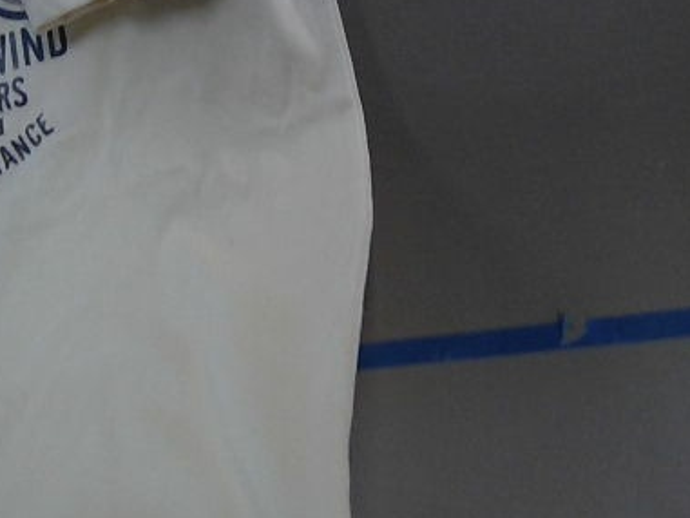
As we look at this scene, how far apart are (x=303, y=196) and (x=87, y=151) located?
95mm

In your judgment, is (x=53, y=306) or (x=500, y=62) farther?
(x=53, y=306)

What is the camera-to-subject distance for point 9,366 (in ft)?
1.145

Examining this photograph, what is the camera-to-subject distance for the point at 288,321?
0.319 m

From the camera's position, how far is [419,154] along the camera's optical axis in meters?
0.319

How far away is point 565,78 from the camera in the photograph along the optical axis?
1.010 ft

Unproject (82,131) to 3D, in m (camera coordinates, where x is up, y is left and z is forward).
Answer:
(0.054, 0.110, 0.343)

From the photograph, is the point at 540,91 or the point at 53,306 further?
the point at 53,306

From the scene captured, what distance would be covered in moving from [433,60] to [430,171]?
0.041 metres

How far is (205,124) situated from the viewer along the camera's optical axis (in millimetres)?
333

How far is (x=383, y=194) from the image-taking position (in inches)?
12.71

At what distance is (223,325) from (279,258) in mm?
34

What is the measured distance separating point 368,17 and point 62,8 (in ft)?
0.420

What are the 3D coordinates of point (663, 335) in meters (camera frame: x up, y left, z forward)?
(-0.027, -0.114, 0.311)

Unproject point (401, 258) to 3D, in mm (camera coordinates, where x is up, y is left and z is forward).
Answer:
(0, -21, 324)

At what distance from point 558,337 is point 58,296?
0.663 ft

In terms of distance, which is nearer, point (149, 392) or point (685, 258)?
point (685, 258)

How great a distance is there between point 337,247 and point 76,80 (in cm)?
13.1

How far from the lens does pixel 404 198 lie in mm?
321

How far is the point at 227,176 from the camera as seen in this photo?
1.094ft

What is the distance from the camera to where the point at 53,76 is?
1.124ft
